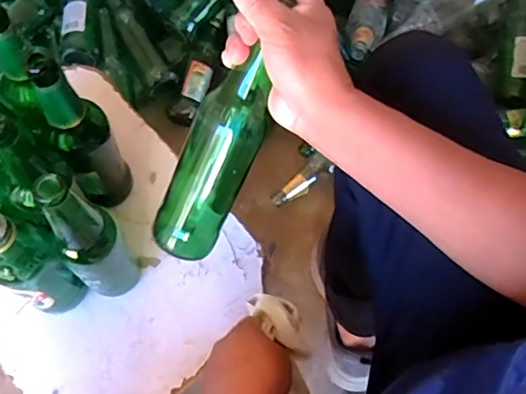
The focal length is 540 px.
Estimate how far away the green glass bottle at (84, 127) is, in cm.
58.2
